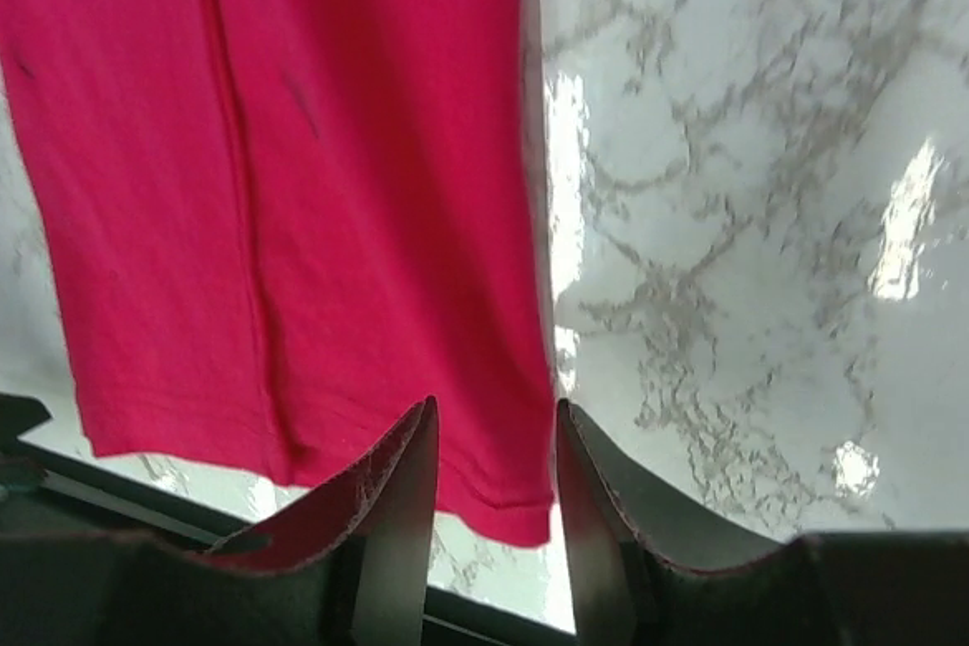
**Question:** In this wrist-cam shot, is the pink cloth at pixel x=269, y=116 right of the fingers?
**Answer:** no

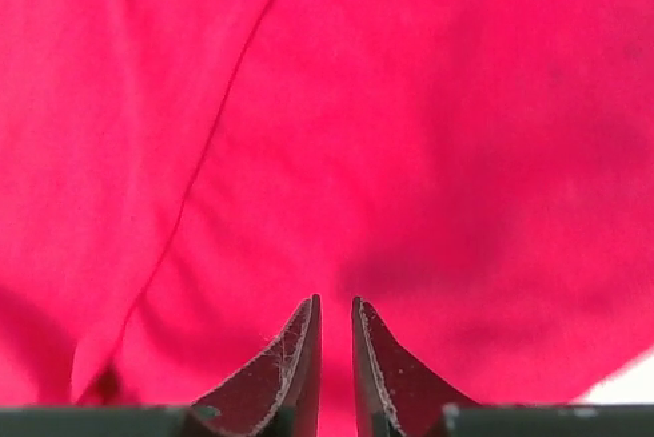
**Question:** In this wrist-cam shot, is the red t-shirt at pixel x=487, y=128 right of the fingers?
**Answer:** yes

